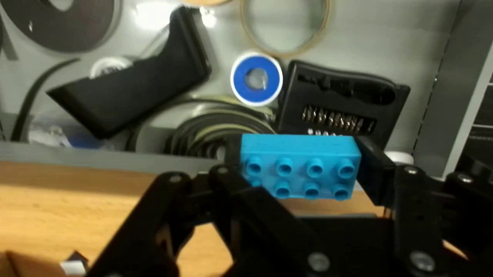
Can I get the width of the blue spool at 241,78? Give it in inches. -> 2.5 inches
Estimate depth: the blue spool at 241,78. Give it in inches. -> 13.2 inches
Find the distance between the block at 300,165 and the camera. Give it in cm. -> 15.1 centimeters
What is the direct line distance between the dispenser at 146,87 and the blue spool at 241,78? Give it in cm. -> 11.2 centimeters
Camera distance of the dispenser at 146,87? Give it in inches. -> 13.1 inches
